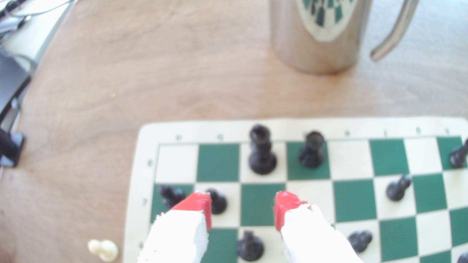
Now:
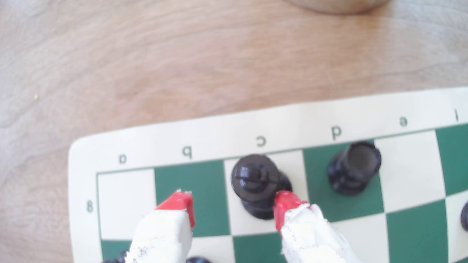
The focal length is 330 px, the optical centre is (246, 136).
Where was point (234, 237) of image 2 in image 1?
[242, 184]
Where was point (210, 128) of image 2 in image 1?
[235, 126]
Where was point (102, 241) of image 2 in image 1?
[155, 184]
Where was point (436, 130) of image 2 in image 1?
[369, 139]
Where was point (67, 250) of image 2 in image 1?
[123, 191]
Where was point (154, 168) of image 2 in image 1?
[199, 144]
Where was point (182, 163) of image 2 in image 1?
[217, 142]
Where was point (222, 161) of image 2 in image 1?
[240, 143]
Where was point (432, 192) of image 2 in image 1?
[364, 173]
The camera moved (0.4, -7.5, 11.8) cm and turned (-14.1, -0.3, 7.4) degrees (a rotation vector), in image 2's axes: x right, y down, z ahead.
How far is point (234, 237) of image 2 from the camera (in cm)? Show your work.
Same point in image 1: (242, 184)
Lens distortion: too large to triangulate
Depth ≈ 15.1 cm
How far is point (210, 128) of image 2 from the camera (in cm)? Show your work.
Same point in image 1: (235, 126)
Lens distortion: small
Corrected for the turn = (235, 126) rotated by (14.1, 0.3, -7.4) degrees = (230, 44)
Shift in y = 44 − 128 = -84 px
Pixels from centre = 44 − 136 = -92 px
Depth = (focal length × move down − pixels from centre × move ahead) ÷ shift = (330 × (-7.5) − (-92) × 11.8) ÷ (-84) = (-2475 − (-1085.6)) ÷ (-84) = -1389.4 ÷ (-84) = 16.5 cm
